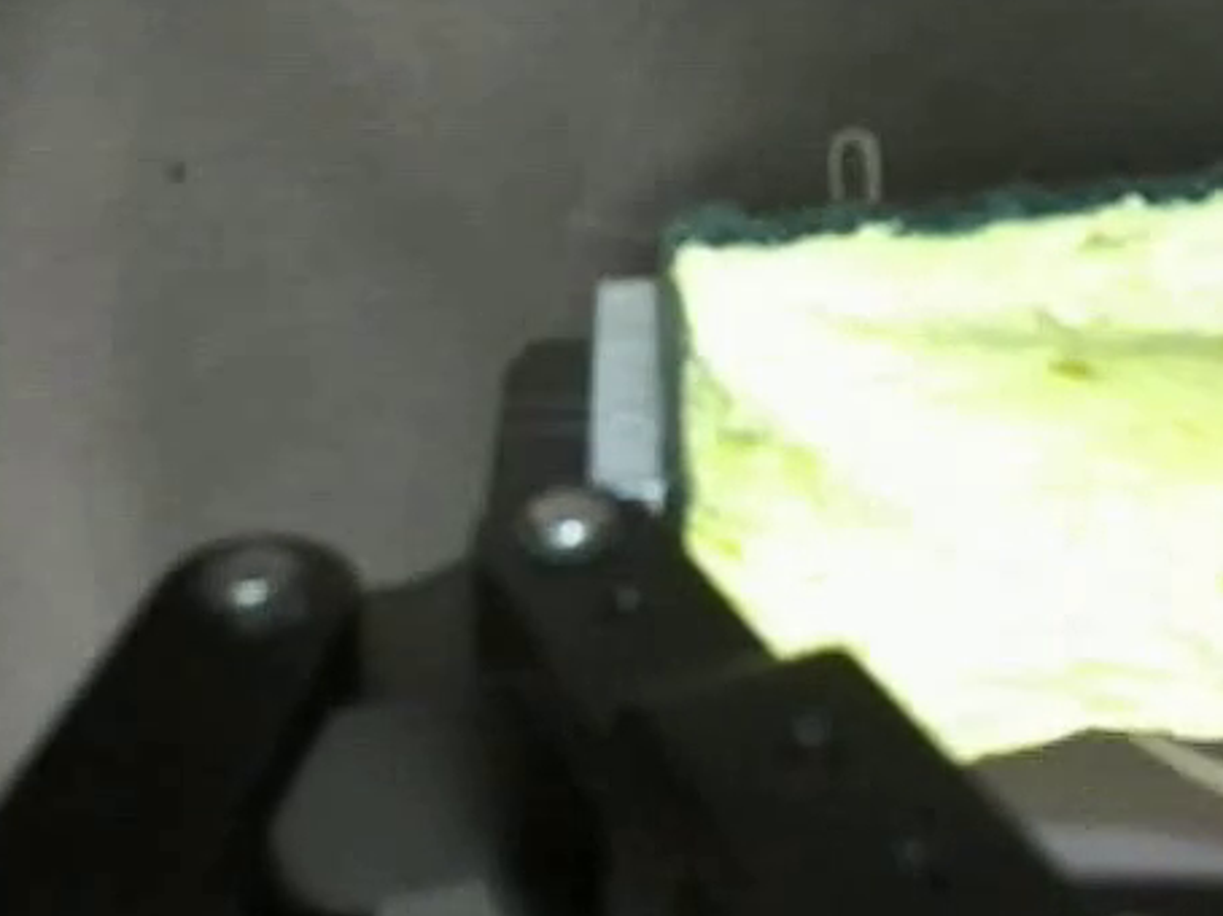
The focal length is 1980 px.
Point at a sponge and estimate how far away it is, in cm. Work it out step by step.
Position in the image: (1084, 486)
Edge pixels: (1071, 200), (1102, 732)
Span in the image = √((1102 - 1071)² + (732 - 200)²) = 533 px
Actual span ≈ 4.5 cm
Depth = focal length × actual span / span in the image = 1980 × 4.5 / 533 = 16.7 cm
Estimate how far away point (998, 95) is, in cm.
16.8
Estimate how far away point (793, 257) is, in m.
0.15
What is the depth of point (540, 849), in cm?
12.0
